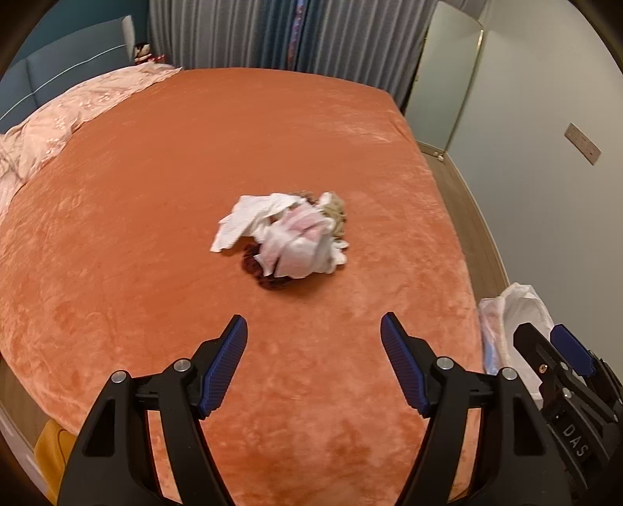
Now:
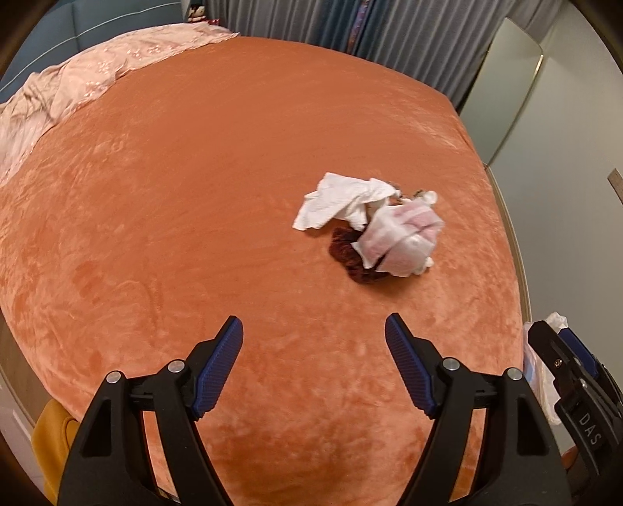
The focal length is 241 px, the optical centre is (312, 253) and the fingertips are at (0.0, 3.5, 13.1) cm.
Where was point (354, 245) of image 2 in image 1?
[256, 257]
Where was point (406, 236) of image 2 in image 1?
[290, 241]
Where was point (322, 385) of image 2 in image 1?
[239, 382]
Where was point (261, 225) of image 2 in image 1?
[186, 253]
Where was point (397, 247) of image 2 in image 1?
[284, 252]
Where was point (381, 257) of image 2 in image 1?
[274, 263]
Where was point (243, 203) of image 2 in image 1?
[172, 237]
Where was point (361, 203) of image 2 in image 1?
[263, 218]
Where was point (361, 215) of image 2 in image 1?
[264, 228]
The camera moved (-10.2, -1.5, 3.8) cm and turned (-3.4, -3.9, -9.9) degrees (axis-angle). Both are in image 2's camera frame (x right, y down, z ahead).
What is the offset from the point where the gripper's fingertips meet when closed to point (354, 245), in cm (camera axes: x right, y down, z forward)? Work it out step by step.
In image 1: (256, 257)
Lens distortion: small
With the camera's turn undone = (256, 257) rotated by (3.4, 3.9, 9.9) degrees = (274, 235)
Shift in x = 274 − 354 = -80 px
Pixels from centre = 274 − 312 = -38 px
Depth = (focal length × move right − pixels from centre × move ahead) / shift = (241 × (-10.2) − (-38) × 3.8) / (-80) = (-2458.2 − (-144.4)) / (-80) = -2313.8 / (-80) = 28.9 cm
Right of the camera = (x − centre x) × depth / focal length = (354 − 312) × 28.9 / 241 = 5.0 cm
Down from the camera = (y − centre y) × depth / focal length = (245 − 253) × 28.9 / 241 = -1.0 cm
Offset = (right, down, depth) − fingertips = (5.0, -1.0, 28.9) − (0.0, 3.5, 13.1) = (5.0, -4.5, 15.8) cm
Is that point where the fingertips would close? no
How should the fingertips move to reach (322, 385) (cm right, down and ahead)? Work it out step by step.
In image 1: (239, 382)
Lens distortion: too large to triangulate
Estimated depth ≈ 21.9 cm
Right of the camera ≈ 1.0 cm
Down from the camera ≈ 13.6 cm
Offset = (right, down, depth) − fingertips = (1.0, 13.6, 21.9) − (0.0, 3.5, 13.1) = (1.0, 10.1, 8.8) cm
Is that point where the fingertips would close? no
